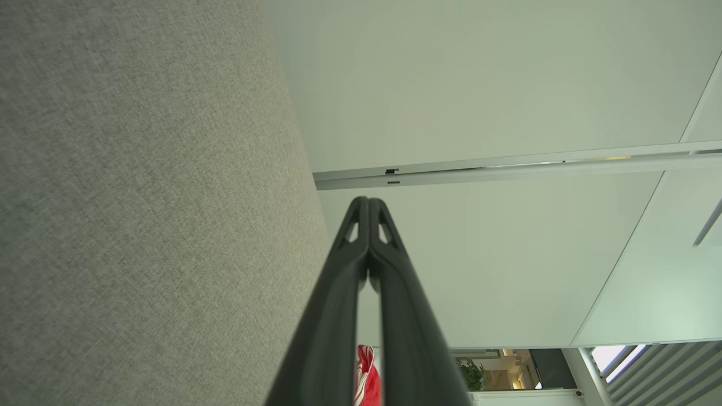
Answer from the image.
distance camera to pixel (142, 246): 0.144 meters
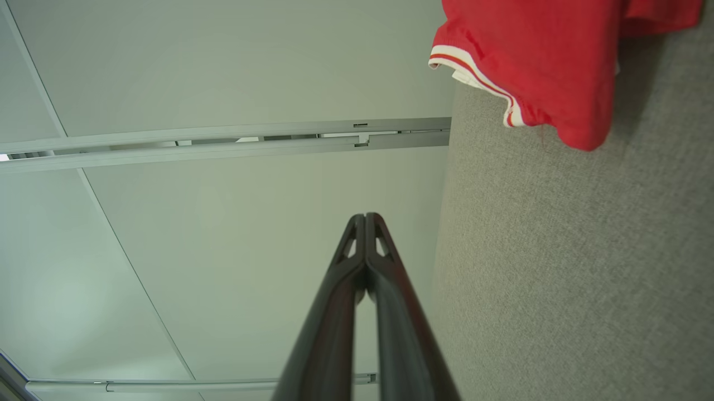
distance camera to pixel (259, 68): 0.434 meters
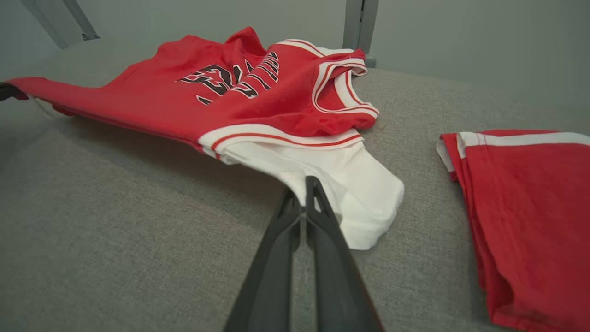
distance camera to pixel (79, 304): 0.155 meters
